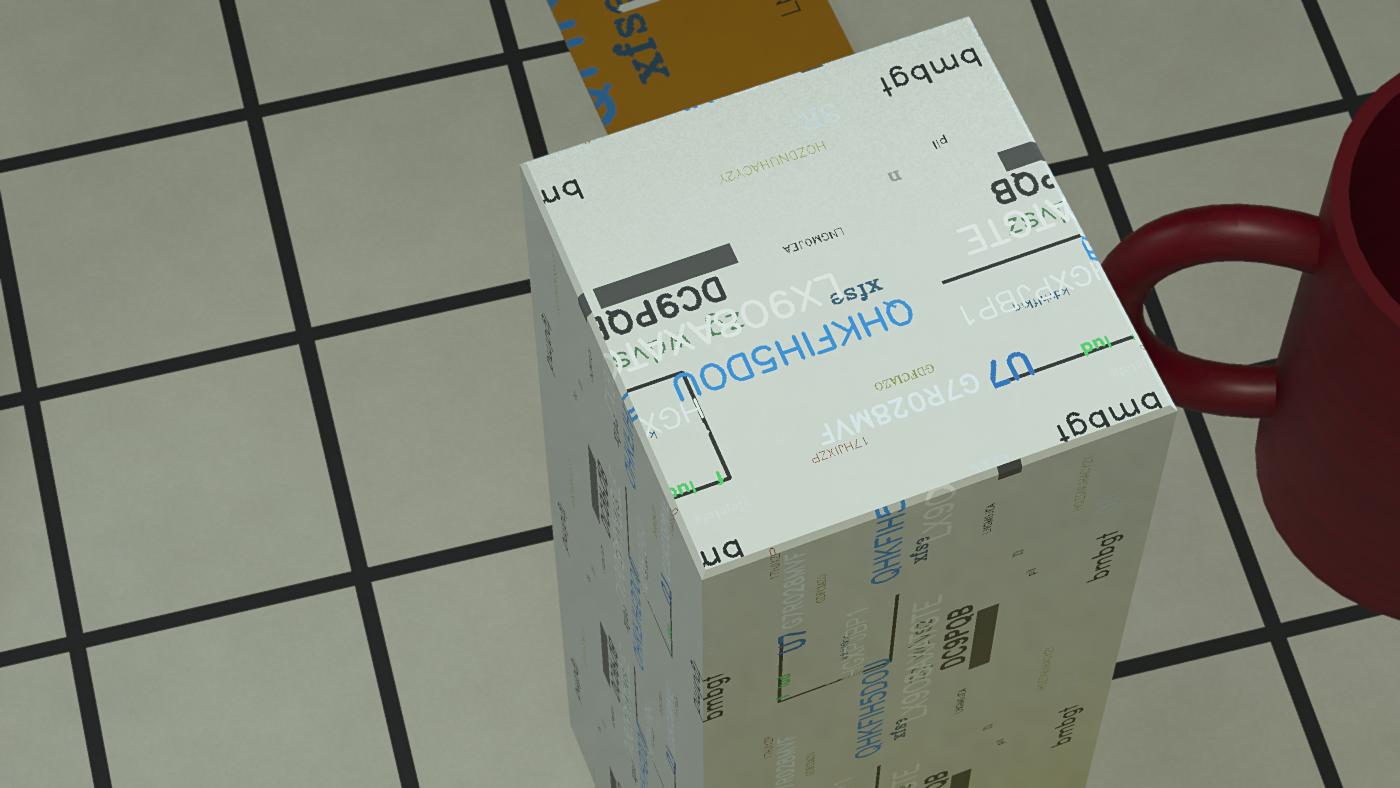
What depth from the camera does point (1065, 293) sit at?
0.452 metres

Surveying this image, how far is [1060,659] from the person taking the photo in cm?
50.3

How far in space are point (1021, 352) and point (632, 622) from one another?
87mm

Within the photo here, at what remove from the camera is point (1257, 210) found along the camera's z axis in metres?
0.587

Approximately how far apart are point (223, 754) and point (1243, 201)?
0.230m

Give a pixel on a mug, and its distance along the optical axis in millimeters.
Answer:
(1321,359), 595 millimeters

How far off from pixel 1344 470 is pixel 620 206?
198 mm

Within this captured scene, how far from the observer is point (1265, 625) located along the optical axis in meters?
0.638

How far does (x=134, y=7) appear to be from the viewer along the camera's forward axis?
708 mm

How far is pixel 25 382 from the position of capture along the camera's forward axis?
66.4 centimetres

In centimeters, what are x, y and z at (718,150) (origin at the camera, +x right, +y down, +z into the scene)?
(0.3, -3.3, 46.3)

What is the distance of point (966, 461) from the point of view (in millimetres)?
440

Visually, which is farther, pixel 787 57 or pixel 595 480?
pixel 787 57

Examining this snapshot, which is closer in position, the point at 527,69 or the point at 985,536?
the point at 985,536

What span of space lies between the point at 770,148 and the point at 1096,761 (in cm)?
20.0

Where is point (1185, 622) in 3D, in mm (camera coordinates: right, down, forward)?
(91, 43, 638)

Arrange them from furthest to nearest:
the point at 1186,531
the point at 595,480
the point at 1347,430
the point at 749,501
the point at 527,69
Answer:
the point at 527,69, the point at 1186,531, the point at 1347,430, the point at 595,480, the point at 749,501

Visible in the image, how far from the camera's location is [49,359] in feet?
2.187
